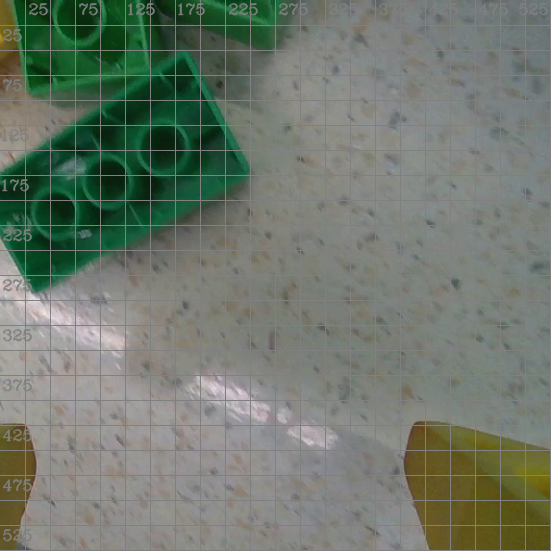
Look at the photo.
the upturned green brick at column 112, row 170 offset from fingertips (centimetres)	2.6 left, 4.7 up, 4.5 forward
